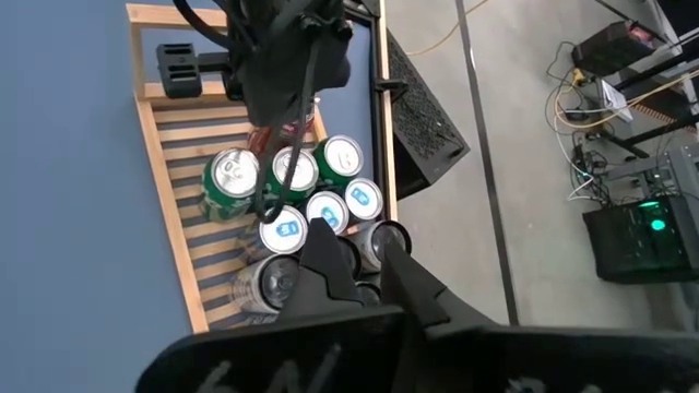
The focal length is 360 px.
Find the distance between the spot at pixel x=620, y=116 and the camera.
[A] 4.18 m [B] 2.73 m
[B]

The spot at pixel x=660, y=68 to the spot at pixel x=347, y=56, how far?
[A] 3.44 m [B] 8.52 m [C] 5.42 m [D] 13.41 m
[A]

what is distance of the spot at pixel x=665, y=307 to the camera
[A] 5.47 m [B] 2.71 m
[B]

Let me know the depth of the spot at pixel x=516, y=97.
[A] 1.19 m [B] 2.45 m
[B]

